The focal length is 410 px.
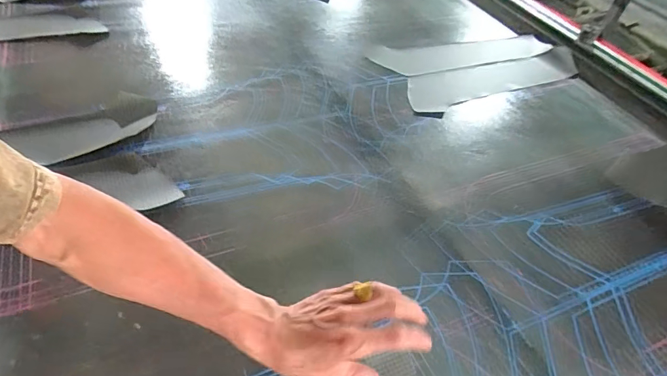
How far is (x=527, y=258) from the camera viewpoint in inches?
20.65

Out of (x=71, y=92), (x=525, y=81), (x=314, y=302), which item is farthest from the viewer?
(x=525, y=81)

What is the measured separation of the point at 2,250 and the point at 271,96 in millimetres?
433

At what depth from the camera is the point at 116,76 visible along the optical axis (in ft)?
2.280

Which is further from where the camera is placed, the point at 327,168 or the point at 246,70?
the point at 246,70

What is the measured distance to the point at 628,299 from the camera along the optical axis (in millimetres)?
503

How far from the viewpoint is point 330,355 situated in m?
0.349

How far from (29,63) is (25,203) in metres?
0.564

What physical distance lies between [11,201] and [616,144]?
0.804m

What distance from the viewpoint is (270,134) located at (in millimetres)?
637

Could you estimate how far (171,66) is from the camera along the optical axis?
58.42 inches

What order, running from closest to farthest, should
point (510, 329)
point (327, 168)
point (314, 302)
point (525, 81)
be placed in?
point (314, 302), point (510, 329), point (327, 168), point (525, 81)

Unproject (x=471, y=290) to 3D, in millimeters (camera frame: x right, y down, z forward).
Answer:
(162, 120, 483)

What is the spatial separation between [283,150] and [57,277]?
328 millimetres

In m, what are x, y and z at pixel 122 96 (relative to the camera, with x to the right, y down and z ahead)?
(-0.328, -0.141, 0.631)

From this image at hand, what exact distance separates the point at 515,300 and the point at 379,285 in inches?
7.64

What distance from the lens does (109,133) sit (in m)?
0.590

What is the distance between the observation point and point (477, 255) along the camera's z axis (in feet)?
1.707

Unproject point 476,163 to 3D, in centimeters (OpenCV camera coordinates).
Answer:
(21.5, -3.7, 63.0)

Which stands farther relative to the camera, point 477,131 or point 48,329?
point 477,131

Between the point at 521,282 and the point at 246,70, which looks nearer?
the point at 521,282

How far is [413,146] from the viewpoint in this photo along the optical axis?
2.109 ft

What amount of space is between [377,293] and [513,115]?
1.570ft
